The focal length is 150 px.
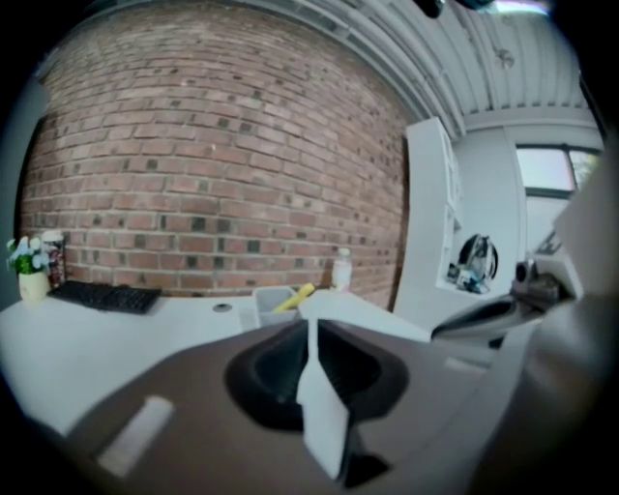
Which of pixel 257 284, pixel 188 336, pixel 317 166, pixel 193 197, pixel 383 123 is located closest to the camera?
pixel 188 336

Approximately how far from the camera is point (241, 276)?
448 mm

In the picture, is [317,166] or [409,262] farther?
[409,262]

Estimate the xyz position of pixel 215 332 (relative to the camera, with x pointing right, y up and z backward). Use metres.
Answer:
(-0.201, -0.178, -0.253)

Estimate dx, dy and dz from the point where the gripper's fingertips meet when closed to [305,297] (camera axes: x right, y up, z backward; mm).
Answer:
(-17, -40, -159)

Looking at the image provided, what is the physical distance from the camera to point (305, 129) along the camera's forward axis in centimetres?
48.7

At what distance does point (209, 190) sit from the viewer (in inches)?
14.48

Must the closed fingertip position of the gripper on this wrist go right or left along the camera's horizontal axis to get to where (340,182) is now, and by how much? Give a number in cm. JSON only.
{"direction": "right", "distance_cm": 13.0}

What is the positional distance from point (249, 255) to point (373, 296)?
30.11 inches

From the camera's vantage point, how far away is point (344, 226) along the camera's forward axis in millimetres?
645

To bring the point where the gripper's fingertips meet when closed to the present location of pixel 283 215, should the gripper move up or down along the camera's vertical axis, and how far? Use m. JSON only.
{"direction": "up", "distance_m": 0.171}

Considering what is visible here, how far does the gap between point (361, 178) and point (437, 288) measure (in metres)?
0.758

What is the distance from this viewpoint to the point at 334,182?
1.924 feet

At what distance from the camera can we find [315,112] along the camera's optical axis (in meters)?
0.496

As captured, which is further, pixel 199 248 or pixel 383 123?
pixel 383 123

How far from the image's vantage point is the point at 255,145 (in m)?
0.412

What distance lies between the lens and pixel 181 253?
0.348 metres

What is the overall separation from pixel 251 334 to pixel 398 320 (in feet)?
1.470

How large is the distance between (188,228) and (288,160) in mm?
400

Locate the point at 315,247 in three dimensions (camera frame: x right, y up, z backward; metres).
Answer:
(0.024, 0.006, -0.580)

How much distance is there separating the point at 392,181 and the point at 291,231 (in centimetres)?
75.6

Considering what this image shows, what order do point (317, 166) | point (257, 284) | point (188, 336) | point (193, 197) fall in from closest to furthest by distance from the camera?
point (188, 336)
point (193, 197)
point (257, 284)
point (317, 166)

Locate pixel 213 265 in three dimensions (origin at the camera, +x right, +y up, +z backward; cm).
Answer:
(-29.7, -5.2, -40.0)

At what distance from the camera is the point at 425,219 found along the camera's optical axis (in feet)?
2.470

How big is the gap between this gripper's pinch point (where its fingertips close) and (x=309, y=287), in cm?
15.2

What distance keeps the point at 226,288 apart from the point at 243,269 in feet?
0.276

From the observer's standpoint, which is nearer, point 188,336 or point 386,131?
point 188,336
